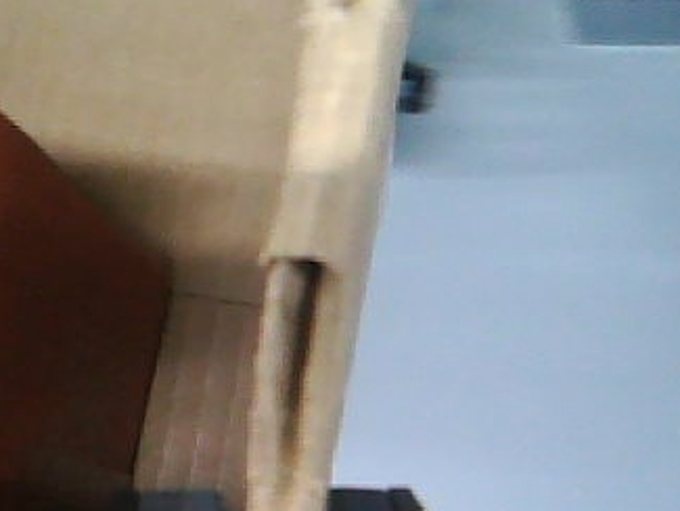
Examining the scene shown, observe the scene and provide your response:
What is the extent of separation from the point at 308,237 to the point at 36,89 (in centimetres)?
20.5

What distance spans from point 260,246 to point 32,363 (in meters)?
0.110

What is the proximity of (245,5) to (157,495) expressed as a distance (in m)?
0.201

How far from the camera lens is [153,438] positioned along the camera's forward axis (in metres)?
0.264

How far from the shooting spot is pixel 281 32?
28.0 cm

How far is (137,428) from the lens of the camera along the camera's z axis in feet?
0.852

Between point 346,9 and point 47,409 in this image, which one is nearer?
point 346,9

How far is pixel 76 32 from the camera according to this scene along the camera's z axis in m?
0.281

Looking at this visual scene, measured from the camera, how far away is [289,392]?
0.095 meters

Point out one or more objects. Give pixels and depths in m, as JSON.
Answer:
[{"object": "box", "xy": [11, 3], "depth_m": 0.282}]

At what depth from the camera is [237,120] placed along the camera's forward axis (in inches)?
11.06

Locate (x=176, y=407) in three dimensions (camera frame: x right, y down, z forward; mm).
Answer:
(-43, 40, 268)

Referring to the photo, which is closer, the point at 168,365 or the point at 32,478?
the point at 32,478

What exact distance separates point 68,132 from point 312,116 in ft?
0.633

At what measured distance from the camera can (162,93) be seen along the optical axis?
280 mm

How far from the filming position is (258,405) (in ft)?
0.314

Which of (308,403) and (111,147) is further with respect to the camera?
(111,147)

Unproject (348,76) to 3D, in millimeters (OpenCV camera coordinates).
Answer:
(1, -18, 103)
